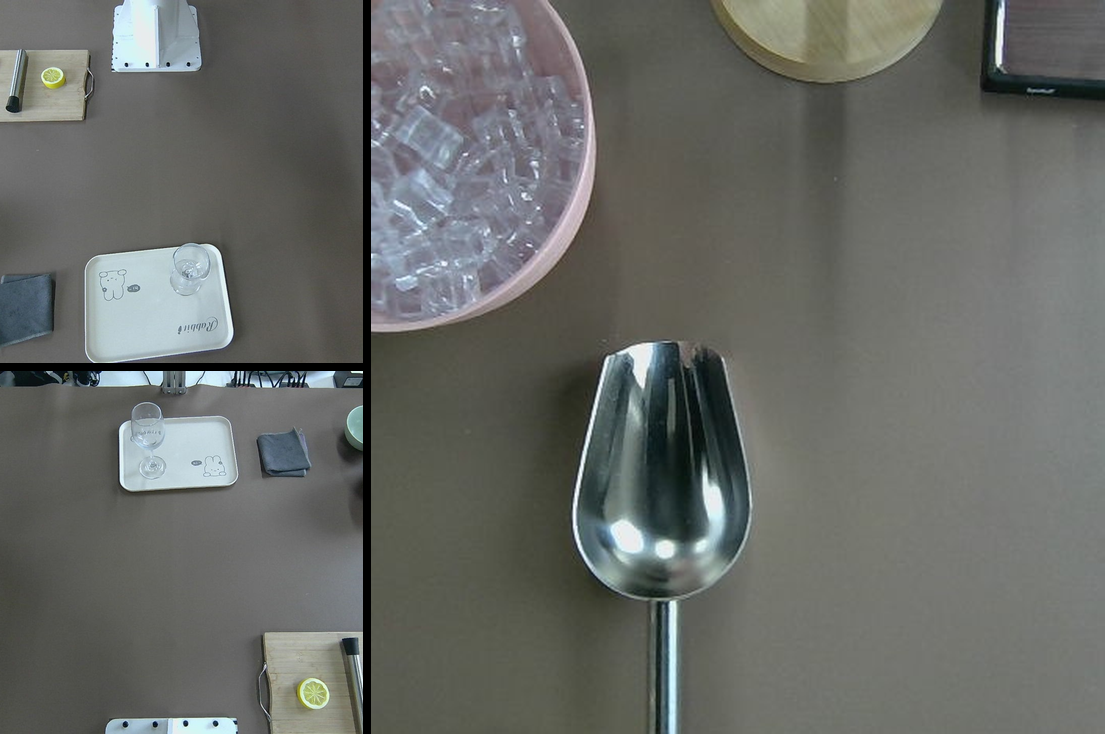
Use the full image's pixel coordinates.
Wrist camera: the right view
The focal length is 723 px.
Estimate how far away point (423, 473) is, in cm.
43.8
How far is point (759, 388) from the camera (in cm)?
43.6
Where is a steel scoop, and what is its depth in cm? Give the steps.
Pixel: (662, 478)
Edge pixels: (574, 530), (737, 560)
Apparent span = √((737 - 574)² + (560 - 530)²) = 166 px
True span ≈ 9.0 cm
Depth = focal length · true span / apparent span = 723 · 9.0 / 166 = 39.2 cm
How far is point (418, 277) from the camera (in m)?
0.377
